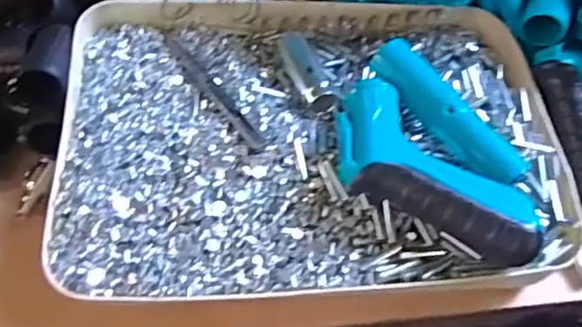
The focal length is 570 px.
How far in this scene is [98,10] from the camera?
16.04 inches

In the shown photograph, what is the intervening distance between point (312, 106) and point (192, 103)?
0.272ft

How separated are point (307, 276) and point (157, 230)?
0.093 meters

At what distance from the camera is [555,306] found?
1.293ft

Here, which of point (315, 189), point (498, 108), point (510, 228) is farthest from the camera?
point (498, 108)

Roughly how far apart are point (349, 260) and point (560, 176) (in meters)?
0.152

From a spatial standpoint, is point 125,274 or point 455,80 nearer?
point 125,274

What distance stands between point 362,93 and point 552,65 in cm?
15.1

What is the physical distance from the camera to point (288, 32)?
43.2 cm

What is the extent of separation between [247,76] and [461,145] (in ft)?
0.509

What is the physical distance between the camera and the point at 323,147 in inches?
14.73

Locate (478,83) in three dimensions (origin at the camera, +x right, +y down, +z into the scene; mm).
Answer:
(135, -60, 427)

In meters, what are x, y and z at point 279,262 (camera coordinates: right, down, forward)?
(-0.008, 0.057, 0.337)

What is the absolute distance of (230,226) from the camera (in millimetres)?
345

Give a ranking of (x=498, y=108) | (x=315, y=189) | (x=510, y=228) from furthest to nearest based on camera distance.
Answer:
(x=498, y=108) → (x=315, y=189) → (x=510, y=228)

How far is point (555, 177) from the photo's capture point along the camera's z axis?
38.6 centimetres

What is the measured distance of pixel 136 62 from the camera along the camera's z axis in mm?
408

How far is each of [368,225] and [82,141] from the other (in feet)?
0.622

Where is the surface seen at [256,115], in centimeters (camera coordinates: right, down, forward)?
(-2.4, -3.3, 38.3)

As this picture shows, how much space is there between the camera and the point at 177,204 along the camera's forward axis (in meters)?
0.347

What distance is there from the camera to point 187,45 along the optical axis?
0.423 meters

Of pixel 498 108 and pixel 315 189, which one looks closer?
pixel 315 189

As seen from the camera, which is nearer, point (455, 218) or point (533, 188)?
point (455, 218)
